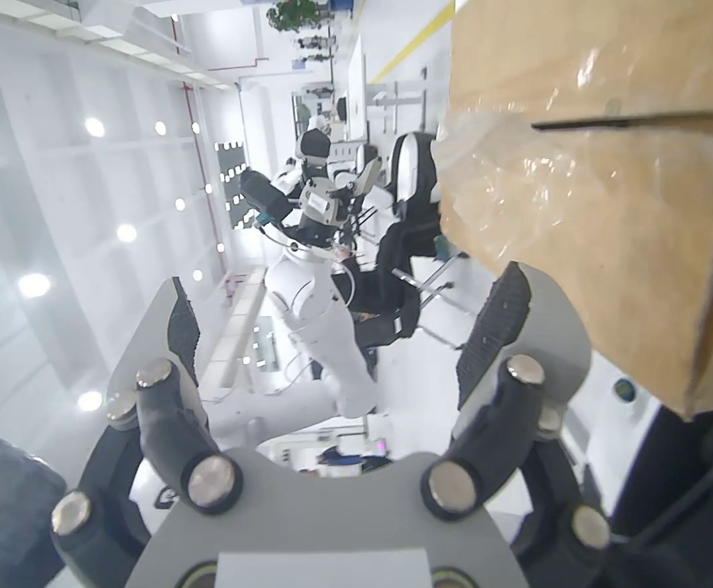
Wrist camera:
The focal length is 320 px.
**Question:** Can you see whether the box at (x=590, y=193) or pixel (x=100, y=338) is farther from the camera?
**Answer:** Farther: pixel (x=100, y=338)

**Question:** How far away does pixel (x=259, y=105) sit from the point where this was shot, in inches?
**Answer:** Around 253 in.

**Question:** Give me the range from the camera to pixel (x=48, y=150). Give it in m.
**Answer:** Maybe 3.37 m.

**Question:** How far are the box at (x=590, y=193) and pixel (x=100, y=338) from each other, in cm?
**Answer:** Around 530 cm.

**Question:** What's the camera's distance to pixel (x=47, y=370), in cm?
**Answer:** 329 cm or so.

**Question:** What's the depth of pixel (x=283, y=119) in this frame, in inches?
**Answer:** The camera is 260 in from pixel (x=283, y=119).

